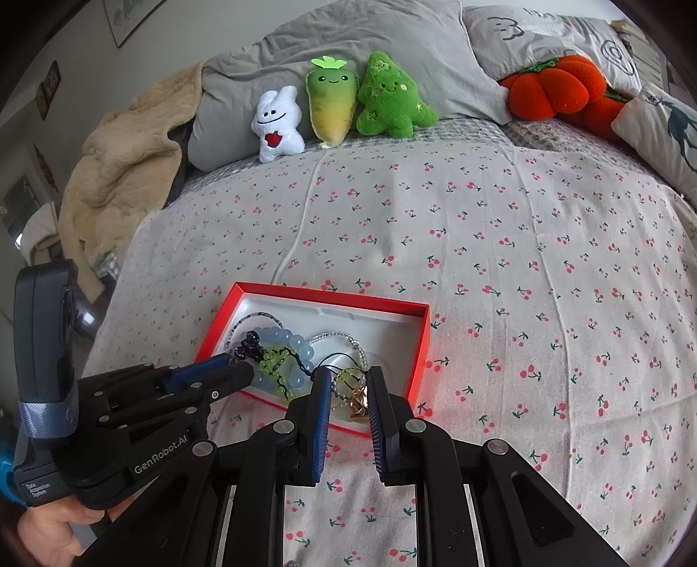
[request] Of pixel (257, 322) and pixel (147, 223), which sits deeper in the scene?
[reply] pixel (147, 223)
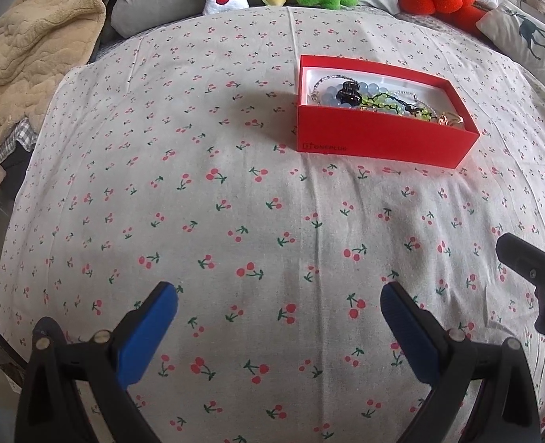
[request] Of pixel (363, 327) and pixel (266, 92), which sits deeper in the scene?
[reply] pixel (266, 92)
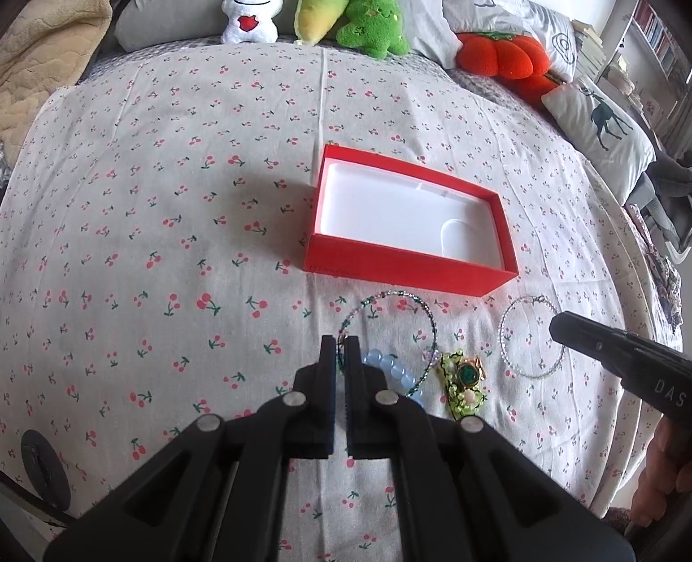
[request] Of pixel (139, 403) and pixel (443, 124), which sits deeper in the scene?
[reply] pixel (443, 124)
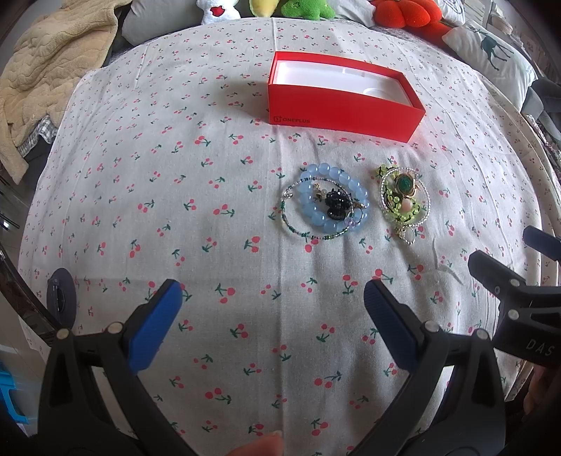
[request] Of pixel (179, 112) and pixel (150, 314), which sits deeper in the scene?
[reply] pixel (179, 112)
